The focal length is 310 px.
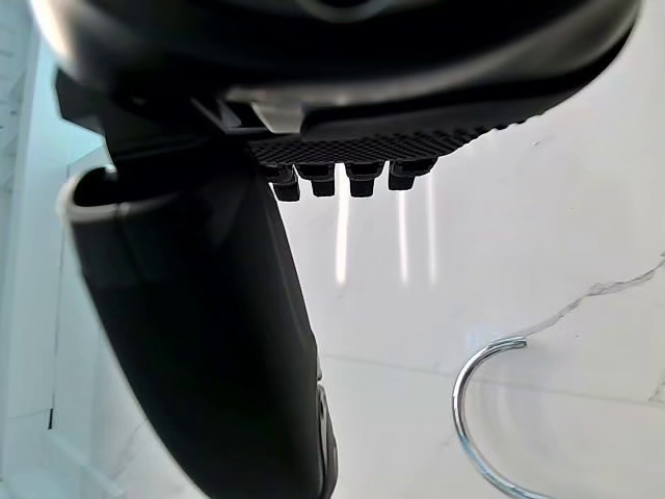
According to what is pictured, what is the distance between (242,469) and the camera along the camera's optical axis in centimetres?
5.7

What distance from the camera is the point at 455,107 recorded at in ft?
0.169

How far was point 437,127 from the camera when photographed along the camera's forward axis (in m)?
0.059

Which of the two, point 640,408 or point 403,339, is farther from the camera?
point 403,339

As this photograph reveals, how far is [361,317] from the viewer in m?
0.709

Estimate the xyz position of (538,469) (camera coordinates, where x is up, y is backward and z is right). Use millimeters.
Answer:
(-354, -505, 326)

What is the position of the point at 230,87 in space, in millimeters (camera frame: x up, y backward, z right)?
(24, -46, -16)

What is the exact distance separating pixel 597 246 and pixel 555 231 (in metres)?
0.062

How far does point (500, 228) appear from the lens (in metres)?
0.566

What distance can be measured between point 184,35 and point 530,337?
0.620 m

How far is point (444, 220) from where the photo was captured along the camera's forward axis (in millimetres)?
624

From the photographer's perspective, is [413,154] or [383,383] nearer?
[413,154]

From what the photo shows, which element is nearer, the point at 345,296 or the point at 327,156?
the point at 327,156

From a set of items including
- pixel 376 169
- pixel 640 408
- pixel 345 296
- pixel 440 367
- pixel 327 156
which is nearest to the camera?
pixel 327 156

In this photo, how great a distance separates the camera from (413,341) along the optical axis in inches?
25.07

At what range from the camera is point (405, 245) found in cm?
66.3

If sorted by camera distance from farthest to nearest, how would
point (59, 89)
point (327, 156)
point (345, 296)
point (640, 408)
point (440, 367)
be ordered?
point (345, 296) → point (440, 367) → point (640, 408) → point (327, 156) → point (59, 89)

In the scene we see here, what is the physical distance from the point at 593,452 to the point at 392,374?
33.8 centimetres

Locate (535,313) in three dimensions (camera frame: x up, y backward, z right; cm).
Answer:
(-10.2, -52.7, 33.1)

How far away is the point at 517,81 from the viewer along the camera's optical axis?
47mm

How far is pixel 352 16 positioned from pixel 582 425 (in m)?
0.652

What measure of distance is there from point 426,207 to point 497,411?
1.299 ft

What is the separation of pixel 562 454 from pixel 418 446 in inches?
9.53
